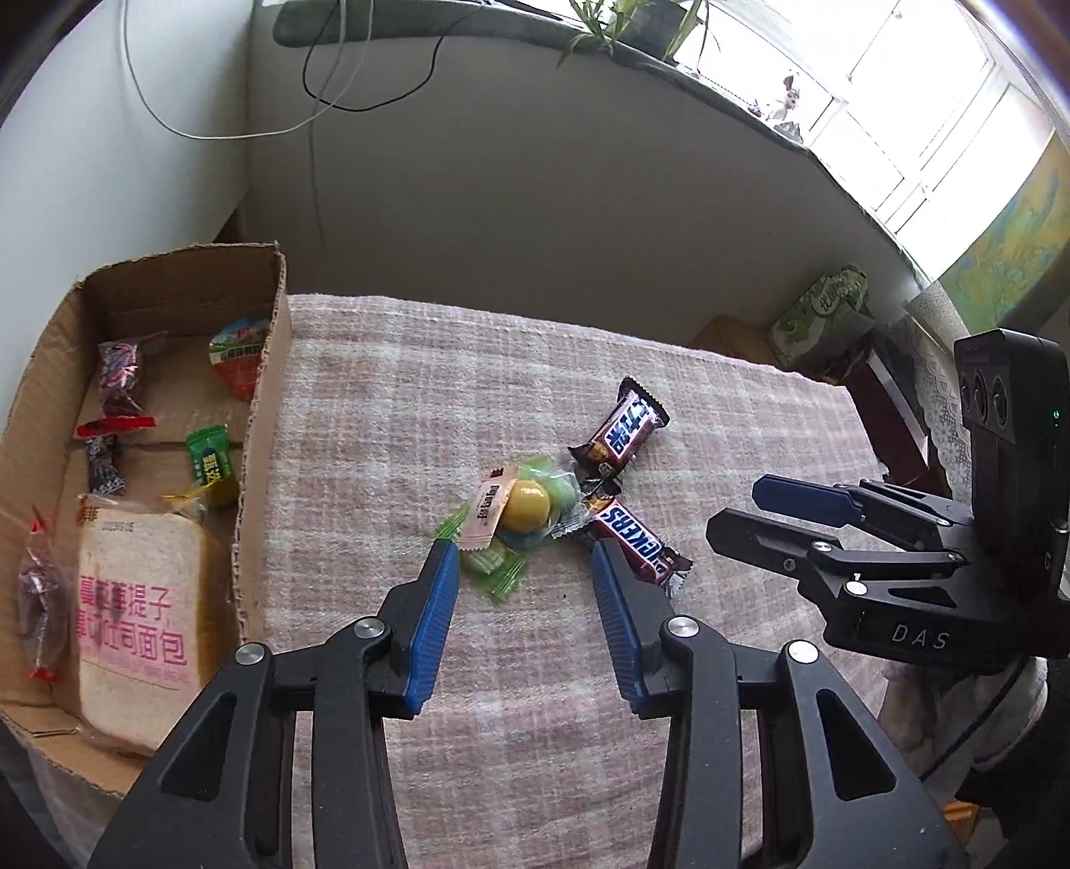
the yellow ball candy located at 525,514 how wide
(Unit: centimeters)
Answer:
2 cm.
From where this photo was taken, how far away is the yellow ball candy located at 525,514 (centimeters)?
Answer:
20 cm.
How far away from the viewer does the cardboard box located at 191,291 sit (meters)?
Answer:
0.17 m.
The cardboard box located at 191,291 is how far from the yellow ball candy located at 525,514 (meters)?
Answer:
0.24 m.
